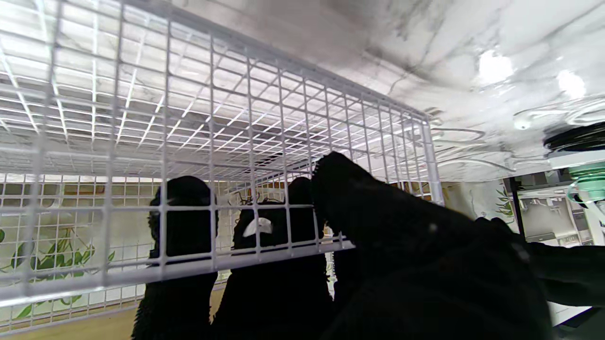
What depth would a depth sensor at the camera report for pixel column 579, row 220? 257.5 cm
Tell me the distance between the camera and pixel column 545, row 29. 13.8 cm
Distance of pixel column 580, row 41 relative to pixel column 362, row 77? 13.0 cm
What's the camera depth reading for pixel column 588, row 225? 255.8 cm
